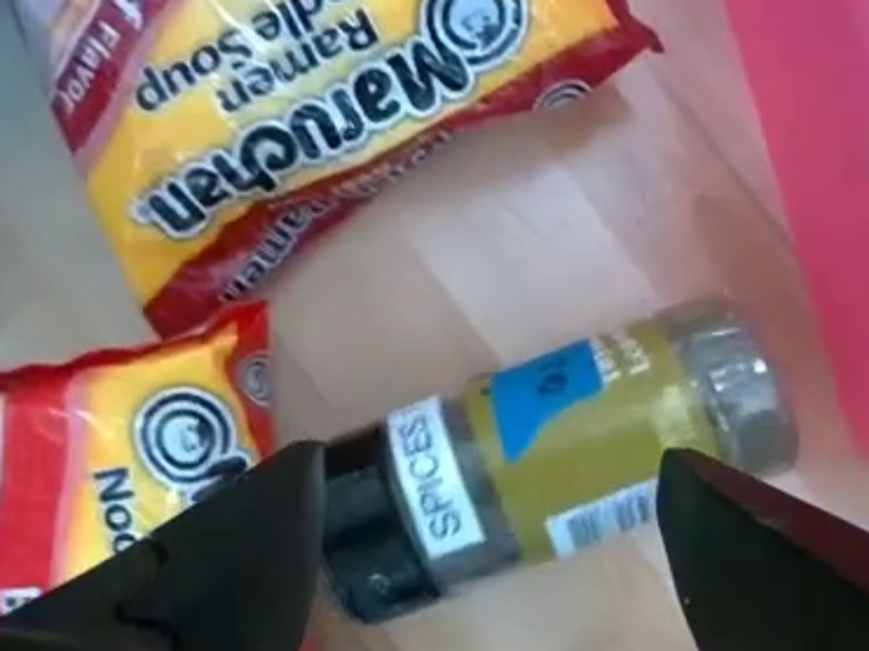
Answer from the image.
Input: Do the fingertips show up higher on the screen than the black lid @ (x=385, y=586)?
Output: Yes.
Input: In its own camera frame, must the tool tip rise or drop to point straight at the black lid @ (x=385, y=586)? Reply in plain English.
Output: As shown by the wrist cam, the gripper reaches the black lid @ (x=385, y=586) in aim by moving down.
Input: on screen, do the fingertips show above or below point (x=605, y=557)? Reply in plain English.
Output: In the picture, the fingertips are above point (x=605, y=557).
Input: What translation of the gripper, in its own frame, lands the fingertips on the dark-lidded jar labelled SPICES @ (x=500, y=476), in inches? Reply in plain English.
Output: In the gripper's own frame, the offset from the fingertips to the dark-lidded jar labelled SPICES @ (x=500, y=476) is 0.2 in right, 1.0 in down and 1.8 in forward.
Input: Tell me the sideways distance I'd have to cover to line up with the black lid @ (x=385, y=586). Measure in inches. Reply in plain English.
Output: Seen from the wrist camera, the black lid @ (x=385, y=586) is offset from the fingertips by 0.7 in left.
